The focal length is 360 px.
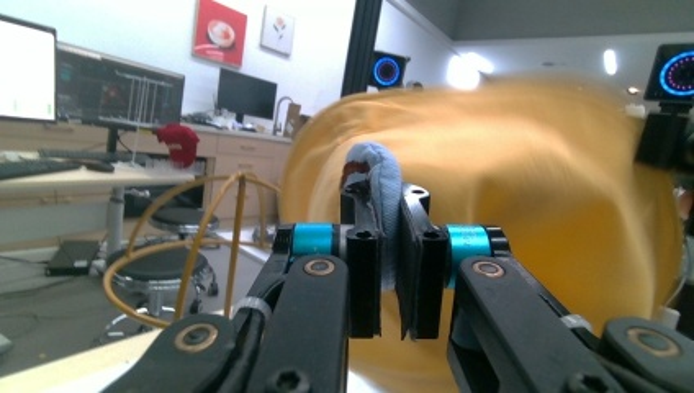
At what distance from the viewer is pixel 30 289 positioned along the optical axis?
1667mm

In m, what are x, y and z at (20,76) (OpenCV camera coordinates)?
(-1.191, -0.437, 1.286)

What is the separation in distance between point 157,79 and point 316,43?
257.1 centimetres

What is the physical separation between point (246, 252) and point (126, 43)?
181.4 cm

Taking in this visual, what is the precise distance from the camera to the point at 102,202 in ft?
5.77

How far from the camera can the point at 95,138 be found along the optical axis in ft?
7.11

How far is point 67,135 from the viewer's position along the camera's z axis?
2.07m

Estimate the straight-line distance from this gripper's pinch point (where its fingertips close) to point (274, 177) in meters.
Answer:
3.30

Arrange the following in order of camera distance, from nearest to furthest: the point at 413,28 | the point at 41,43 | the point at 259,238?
1. the point at 41,43
2. the point at 259,238
3. the point at 413,28

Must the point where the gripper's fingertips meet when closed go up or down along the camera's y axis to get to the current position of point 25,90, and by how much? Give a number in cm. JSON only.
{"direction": "up", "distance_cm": 39.9}

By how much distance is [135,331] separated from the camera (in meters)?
1.48

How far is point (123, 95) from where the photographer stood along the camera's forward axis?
161.6 cm

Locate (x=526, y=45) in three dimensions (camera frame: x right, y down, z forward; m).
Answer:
(2.743, -2.320, 5.414)

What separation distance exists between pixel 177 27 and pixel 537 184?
133.88 inches

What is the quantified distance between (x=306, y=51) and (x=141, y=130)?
2523 millimetres

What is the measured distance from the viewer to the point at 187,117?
276.2 cm

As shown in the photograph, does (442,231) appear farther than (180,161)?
No

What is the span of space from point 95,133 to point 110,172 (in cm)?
99.2

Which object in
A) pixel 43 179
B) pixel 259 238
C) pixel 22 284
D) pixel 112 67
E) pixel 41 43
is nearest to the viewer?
pixel 43 179

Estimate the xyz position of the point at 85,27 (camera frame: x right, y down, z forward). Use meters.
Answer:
(-1.811, -1.172, 2.439)

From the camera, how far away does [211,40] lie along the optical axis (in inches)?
122.83

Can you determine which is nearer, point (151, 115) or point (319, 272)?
point (319, 272)

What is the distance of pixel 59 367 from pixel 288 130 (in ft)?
10.48

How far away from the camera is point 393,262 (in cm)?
10.3

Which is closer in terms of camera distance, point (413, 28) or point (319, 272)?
point (319, 272)

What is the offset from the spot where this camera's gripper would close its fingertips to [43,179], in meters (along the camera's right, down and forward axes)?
(-1.011, -0.063, 1.046)

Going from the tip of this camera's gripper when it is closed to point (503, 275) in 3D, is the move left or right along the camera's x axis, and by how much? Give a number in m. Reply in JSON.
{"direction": "right", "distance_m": 0.021}
